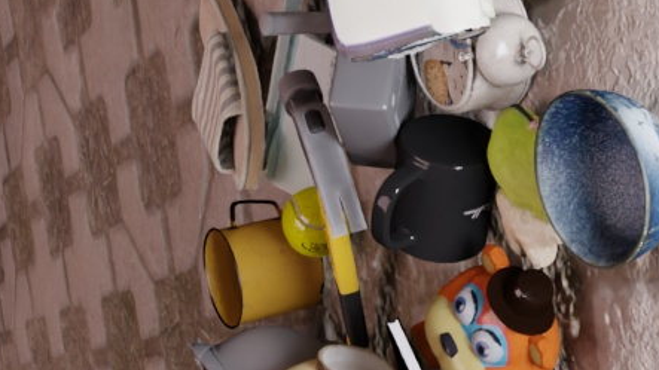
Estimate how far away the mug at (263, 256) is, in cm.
135.8
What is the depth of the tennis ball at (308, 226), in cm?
126.7
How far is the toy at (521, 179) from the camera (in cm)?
97.0
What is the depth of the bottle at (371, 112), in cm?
108.0
